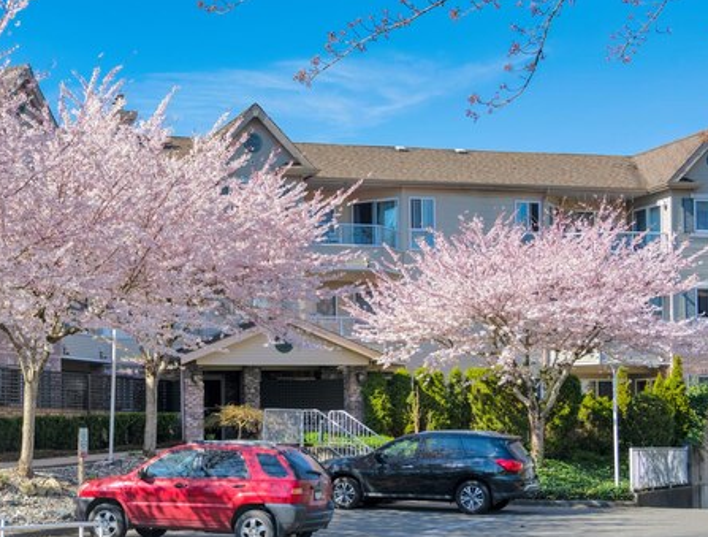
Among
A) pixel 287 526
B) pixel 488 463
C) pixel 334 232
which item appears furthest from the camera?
pixel 334 232

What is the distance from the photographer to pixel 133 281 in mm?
25240

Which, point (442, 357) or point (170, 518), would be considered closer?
point (170, 518)

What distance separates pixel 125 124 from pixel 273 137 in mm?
15149

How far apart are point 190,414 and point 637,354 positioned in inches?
521

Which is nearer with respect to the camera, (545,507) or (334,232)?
(545,507)

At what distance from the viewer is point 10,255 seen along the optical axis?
822 inches

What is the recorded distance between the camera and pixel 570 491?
29.9 metres

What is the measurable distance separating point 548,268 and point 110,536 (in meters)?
17.3

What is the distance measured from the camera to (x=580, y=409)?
3791 cm

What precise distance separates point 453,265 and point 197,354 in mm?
8481

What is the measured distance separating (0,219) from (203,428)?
19.8 metres

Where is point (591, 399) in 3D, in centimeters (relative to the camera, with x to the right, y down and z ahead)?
(682, 378, 3805)

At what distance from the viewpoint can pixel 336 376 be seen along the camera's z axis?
42694mm

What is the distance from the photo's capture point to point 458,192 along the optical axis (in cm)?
4835

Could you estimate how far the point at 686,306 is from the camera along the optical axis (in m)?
48.7

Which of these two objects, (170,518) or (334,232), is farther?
(334,232)

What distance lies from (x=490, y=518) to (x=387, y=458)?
272 cm

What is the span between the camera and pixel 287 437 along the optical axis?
121 feet

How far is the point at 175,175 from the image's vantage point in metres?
26.4

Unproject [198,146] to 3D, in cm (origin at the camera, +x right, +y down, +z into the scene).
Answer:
(-364, -286, 3072)

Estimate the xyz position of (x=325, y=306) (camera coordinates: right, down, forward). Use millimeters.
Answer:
(-1025, 1366, 47212)

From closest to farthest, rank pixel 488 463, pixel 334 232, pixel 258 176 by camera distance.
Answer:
pixel 488 463, pixel 258 176, pixel 334 232
